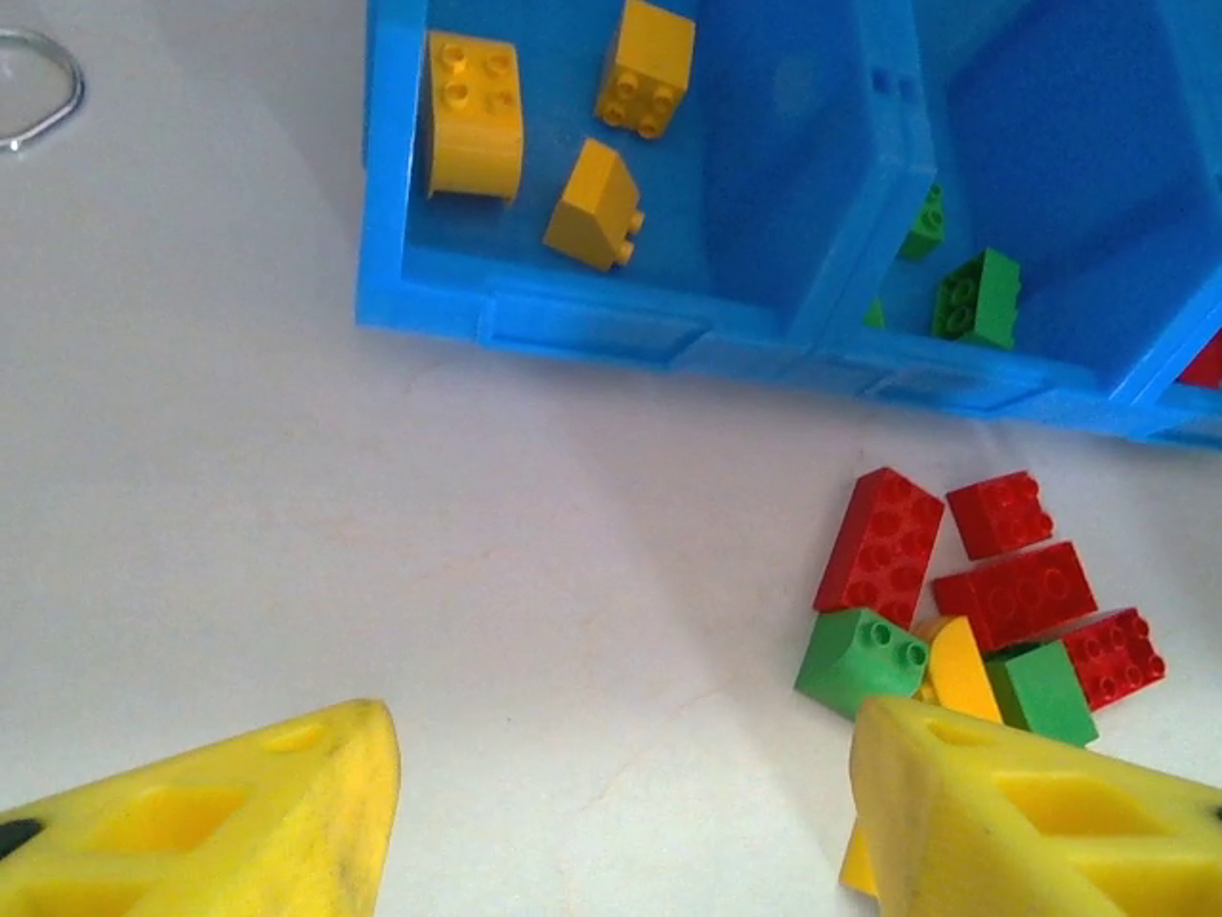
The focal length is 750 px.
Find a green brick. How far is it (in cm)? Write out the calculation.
Position in the image: (860, 658)
Edges: (813, 639), (913, 694)
Size in pixels = √((913 - 813)² + (694 - 639)²) = 114 px
Physical size ≈ 3.9 cm
Depth = focal length · physical size / size in pixels = 750 · 3.9 / 114 = 25.7 cm
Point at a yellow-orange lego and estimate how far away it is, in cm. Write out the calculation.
Position in the image: (646, 71)
Edges: (608, 56), (688, 84)
Size in pixels = √((688 - 608)² + (84 - 56)²) = 85 px
Physical size ≈ 3.4 cm
Depth = focal length · physical size / size in pixels = 750 · 3.4 / 85 = 30.0 cm
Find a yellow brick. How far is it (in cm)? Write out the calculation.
Position in the image: (596, 214)
Edges: (580, 259), (623, 163)
Size in pixels = √((623 - 580)² + (259 - 163)²) = 105 px
Physical size ≈ 3.9 cm
Depth = focal length · physical size / size in pixels = 750 · 3.9 / 105 = 27.9 cm
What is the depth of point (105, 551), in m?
0.22
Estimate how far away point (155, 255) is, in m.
0.25
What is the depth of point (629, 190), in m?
0.29
